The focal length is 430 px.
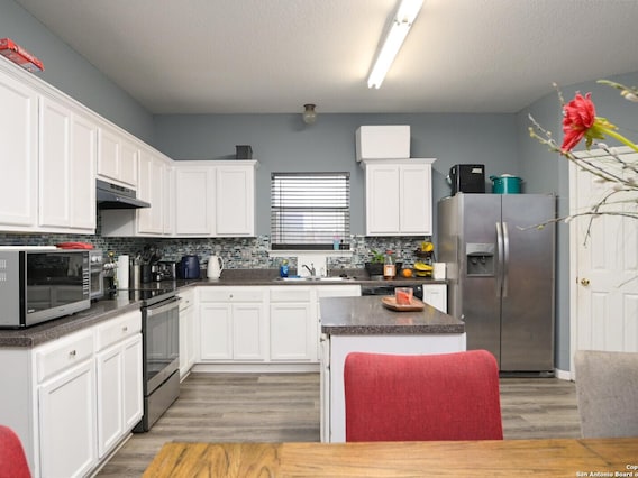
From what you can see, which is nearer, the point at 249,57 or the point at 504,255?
the point at 249,57

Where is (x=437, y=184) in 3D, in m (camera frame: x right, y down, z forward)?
(1.35, -0.62, 4.94)

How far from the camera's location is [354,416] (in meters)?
1.25

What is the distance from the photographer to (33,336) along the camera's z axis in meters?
1.83

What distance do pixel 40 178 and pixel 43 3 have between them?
3.98ft

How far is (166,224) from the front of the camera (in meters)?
4.40

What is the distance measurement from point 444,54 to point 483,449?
124 inches

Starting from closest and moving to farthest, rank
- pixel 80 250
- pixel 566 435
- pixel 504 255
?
pixel 80 250, pixel 566 435, pixel 504 255

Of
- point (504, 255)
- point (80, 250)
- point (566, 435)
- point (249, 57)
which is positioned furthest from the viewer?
point (504, 255)

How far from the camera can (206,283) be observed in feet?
13.9

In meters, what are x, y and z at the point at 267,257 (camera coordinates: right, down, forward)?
(-0.58, 0.21, 4.90)

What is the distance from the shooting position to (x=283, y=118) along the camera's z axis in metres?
4.94

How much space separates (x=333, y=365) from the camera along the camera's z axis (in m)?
2.13

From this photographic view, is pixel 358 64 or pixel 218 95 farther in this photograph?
pixel 218 95

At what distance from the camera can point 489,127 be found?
499 centimetres

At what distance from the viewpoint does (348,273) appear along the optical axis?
486cm

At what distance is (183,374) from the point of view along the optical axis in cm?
387

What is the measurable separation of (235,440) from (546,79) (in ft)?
13.1

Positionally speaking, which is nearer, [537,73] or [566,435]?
[566,435]

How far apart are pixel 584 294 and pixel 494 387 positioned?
3376 mm

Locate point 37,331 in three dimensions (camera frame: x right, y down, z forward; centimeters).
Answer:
(-125, 41, 191)

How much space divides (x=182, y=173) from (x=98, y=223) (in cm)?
115

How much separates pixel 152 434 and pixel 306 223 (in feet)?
9.00
